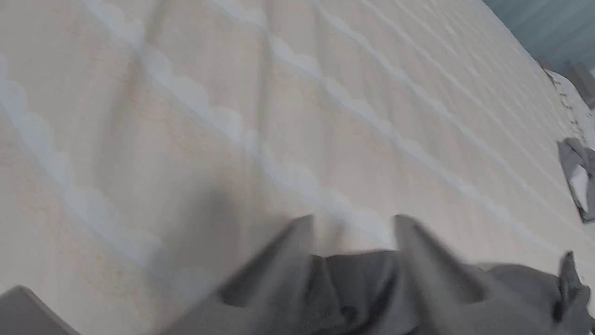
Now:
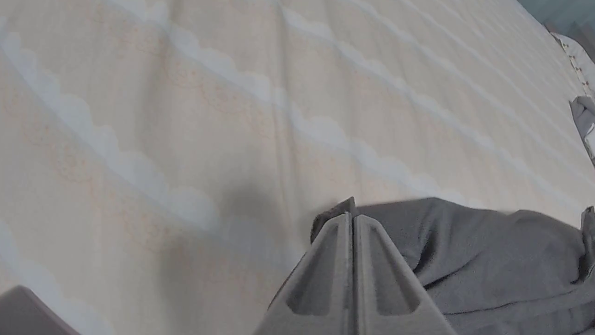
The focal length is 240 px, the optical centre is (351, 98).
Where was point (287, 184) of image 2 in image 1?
[249, 236]
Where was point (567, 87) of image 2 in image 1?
[557, 127]
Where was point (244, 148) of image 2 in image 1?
[207, 193]
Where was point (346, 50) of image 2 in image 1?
[331, 88]
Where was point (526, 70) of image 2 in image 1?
[518, 111]
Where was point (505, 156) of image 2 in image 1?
[488, 206]
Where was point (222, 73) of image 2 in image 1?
[192, 107]
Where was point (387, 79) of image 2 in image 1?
[372, 122]
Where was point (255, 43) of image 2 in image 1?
[233, 74]
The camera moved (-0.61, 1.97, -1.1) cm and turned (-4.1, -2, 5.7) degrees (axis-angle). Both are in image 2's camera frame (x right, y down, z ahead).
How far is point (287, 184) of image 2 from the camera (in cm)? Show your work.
Match in image 1: (249, 236)
Lens distortion: too large to triangulate
Estimated depth ≈ 12.1 cm
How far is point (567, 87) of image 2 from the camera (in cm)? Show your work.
Match in image 1: (557, 127)
Lens distortion: too large to triangulate
Estimated depth ≈ 63.3 cm
